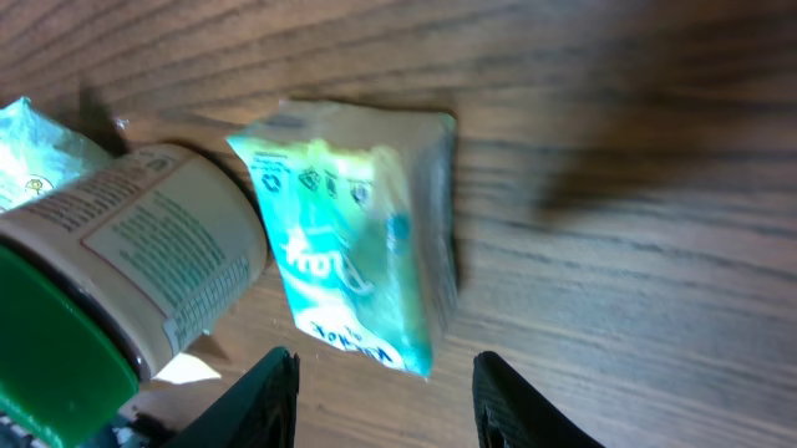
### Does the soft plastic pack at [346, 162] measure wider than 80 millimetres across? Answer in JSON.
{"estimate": false}

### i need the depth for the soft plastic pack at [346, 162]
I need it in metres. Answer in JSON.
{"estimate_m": 0.086}

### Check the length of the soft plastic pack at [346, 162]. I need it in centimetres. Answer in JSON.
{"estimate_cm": 6.9}

